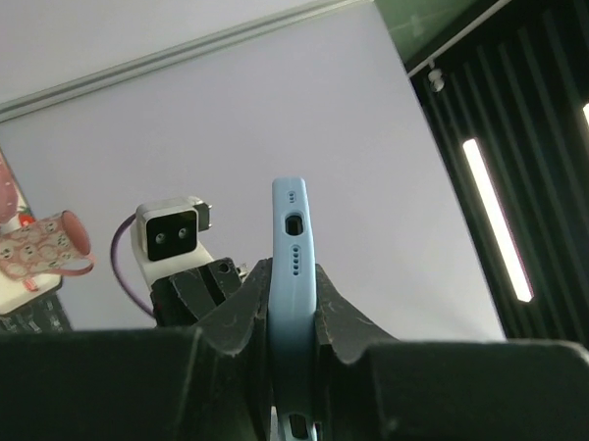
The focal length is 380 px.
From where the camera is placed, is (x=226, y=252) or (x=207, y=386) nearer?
(x=207, y=386)

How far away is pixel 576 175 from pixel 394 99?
5.002 ft

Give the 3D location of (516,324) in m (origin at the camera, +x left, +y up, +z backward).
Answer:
(-1.633, -0.768, -2.768)

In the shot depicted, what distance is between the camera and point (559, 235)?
214.4 cm

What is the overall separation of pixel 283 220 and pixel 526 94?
7.671 ft

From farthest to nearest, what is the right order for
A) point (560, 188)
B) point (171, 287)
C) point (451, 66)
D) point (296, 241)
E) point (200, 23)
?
point (451, 66) → point (560, 188) → point (200, 23) → point (171, 287) → point (296, 241)

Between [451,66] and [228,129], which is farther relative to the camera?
[451,66]

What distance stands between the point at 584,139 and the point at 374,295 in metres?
1.58

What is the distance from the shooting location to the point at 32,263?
0.63 metres

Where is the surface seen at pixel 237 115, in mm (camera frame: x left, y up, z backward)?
(135, 249, -903)

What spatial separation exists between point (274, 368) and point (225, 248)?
2.696ft

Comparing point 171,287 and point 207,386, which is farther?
point 171,287

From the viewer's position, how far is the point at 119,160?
0.86 meters

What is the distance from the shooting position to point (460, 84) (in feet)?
7.77

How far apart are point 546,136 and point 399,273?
5.202 feet

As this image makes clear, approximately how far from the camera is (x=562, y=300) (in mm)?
2301

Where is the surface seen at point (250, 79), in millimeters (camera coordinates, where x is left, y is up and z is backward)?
(104, 334, -907)

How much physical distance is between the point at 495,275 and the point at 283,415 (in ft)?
10.12

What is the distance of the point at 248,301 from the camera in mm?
99

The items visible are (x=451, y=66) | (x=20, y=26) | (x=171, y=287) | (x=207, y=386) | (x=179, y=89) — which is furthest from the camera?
(x=451, y=66)

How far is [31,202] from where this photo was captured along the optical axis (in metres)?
0.83

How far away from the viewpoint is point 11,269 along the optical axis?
2.060 ft

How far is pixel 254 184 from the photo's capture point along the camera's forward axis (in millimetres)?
909
